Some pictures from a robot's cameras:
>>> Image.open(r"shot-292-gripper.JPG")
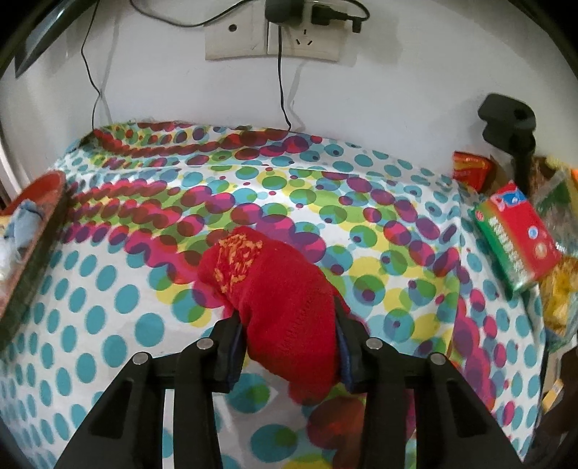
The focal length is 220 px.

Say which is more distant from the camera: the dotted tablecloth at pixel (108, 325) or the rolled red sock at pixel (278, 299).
That's the dotted tablecloth.
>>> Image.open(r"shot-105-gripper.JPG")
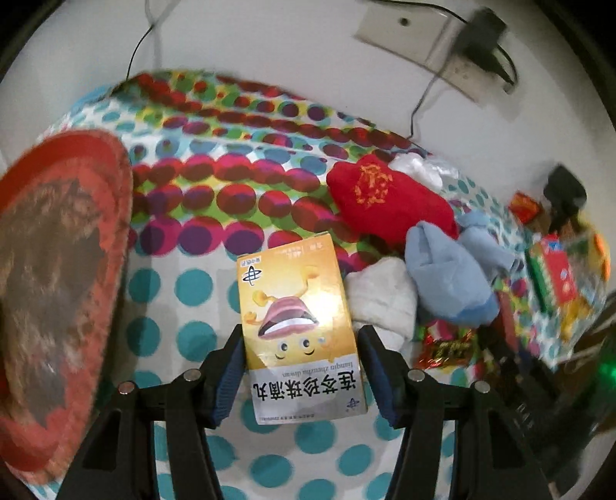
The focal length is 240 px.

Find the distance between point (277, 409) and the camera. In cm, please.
It's about 9.3 cm away.
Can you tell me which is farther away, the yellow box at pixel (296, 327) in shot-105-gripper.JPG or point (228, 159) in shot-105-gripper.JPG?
I think point (228, 159) in shot-105-gripper.JPG.
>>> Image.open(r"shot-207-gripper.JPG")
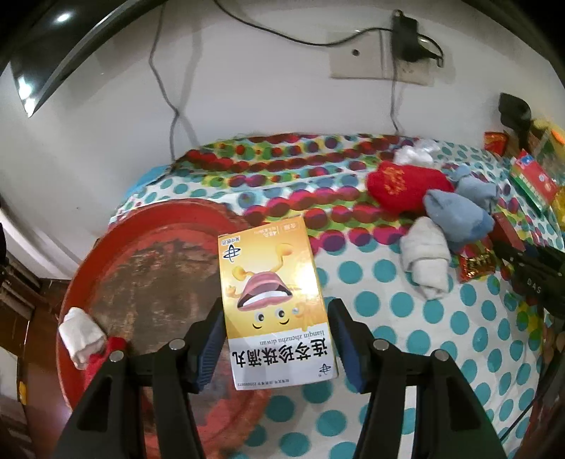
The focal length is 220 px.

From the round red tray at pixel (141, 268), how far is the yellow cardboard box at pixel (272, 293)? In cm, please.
Best guess: 23.1 cm.
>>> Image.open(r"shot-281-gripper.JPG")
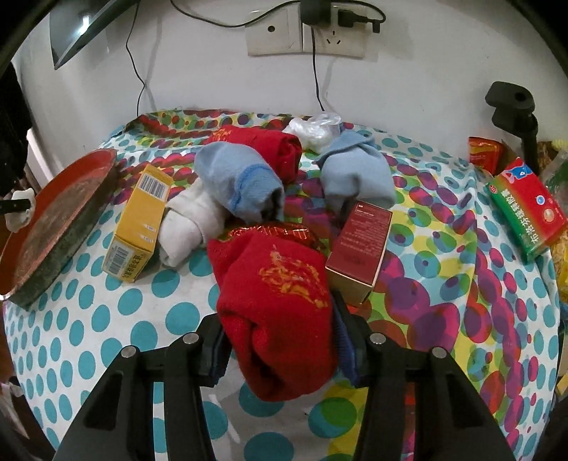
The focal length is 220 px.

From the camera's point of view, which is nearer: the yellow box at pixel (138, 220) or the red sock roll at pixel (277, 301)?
The red sock roll, I think.
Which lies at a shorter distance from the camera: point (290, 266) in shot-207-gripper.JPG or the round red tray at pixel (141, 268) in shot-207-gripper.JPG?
Point (290, 266) in shot-207-gripper.JPG is the nearer one.
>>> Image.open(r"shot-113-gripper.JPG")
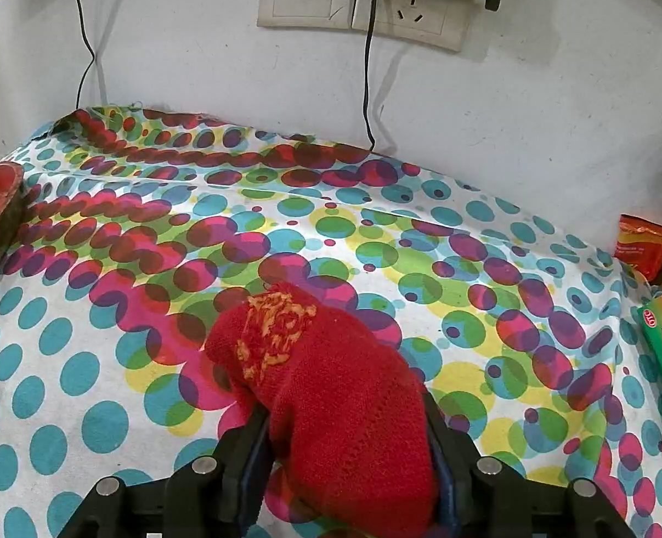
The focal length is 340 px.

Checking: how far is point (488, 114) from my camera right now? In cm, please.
Roughly 23.0 cm.
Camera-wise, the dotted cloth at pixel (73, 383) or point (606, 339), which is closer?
Looks like the dotted cloth at pixel (73, 383).
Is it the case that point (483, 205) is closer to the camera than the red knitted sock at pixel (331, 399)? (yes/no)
no
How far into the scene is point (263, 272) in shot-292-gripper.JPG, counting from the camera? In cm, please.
Close to 9.6 cm.
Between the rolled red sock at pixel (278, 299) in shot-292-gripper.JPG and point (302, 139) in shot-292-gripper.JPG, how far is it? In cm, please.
Just about 23.7 cm.
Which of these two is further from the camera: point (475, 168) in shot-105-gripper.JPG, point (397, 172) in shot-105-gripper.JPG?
Point (475, 168) in shot-105-gripper.JPG lies farther out.
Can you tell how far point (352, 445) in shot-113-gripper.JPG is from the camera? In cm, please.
Somewhere near 7.7 cm.
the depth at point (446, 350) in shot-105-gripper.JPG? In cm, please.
13.8 cm.
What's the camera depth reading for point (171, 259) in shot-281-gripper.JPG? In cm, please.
13.4 cm, roughly.
